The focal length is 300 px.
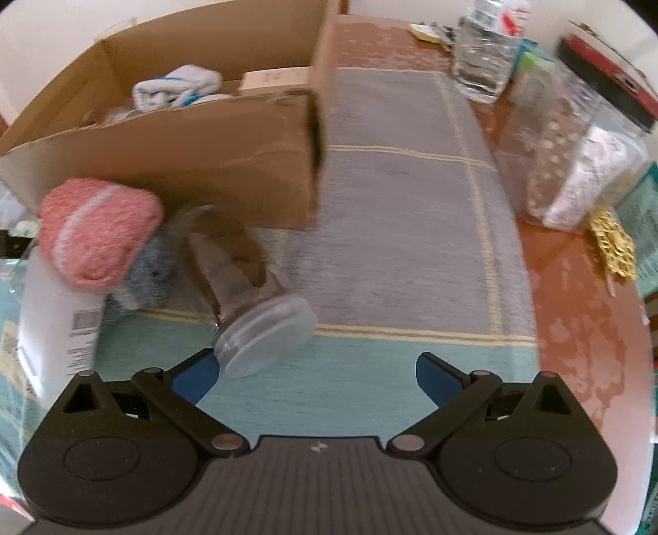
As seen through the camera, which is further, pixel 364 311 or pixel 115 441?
pixel 364 311

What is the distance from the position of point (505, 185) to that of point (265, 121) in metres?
0.213

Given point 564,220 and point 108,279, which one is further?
point 564,220

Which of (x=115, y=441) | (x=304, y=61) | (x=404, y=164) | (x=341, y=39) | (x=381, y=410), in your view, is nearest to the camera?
(x=115, y=441)

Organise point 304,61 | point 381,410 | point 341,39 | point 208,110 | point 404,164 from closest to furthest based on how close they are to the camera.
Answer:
1. point 208,110
2. point 381,410
3. point 404,164
4. point 304,61
5. point 341,39

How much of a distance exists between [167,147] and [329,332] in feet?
0.440

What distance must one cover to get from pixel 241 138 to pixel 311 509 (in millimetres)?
139

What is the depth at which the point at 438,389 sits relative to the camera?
0.105 meters

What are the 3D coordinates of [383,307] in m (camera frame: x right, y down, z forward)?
(0.038, 0.015, 0.179)

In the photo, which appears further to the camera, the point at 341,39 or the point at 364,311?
the point at 341,39

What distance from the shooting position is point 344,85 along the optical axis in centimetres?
27.8

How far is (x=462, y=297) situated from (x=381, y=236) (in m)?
0.067

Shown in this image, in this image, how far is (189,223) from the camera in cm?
15.8

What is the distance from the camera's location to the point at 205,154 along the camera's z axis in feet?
0.443

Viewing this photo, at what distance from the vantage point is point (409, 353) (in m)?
0.168

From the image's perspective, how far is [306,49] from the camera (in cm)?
25.2

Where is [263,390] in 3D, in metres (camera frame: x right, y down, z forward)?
(-0.031, 0.060, 0.161)

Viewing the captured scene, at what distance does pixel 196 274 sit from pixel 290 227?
77 millimetres

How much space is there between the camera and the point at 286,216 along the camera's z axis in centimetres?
18.8

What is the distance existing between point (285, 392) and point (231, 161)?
0.412ft

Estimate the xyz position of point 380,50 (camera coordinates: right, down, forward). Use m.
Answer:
(0.087, -0.327, 0.335)

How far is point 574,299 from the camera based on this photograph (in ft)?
0.589

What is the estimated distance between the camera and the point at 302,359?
0.168 meters
